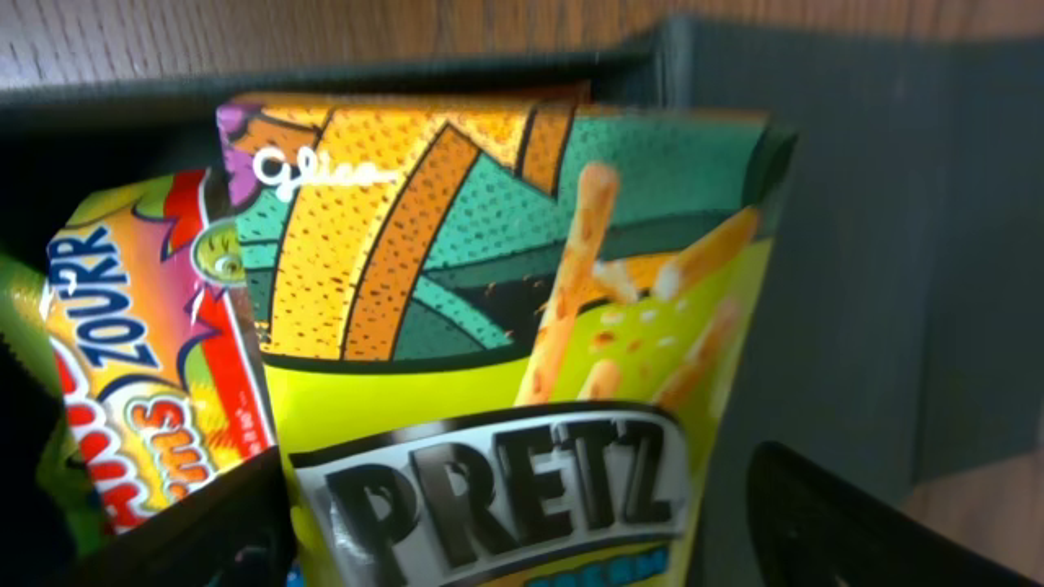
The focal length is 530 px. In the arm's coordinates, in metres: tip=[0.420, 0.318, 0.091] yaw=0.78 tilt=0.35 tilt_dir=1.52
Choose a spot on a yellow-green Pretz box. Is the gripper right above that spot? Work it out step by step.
Yellow-green Pretz box: at (506, 250)
Where the gripper would land: (516, 485)
Error right in the image ≈ -0.005 m
Error up in the image ≈ 0.045 m
Image right, in the arm's axes = (cos(yaw), sin(yaw)) = (cos(0.78), sin(0.78)) = (0.711, 0.703)
Image up, in the arm's axes = (-sin(yaw), cos(yaw)) = (-0.703, 0.711)
Move = error right × image right + error up × image up = -0.005 × (0.711, 0.703) + 0.045 × (-0.703, 0.711) = (-0.035, 0.028) m
Goal = tip + move = (0.420, 0.318) + (-0.035, 0.028) = (0.385, 0.346) m
Length of the move = √((-0.035)² + 0.028²) = 0.045 m
Lined up (within 0.02 m)? 0.045 ≥ 0.02, so no
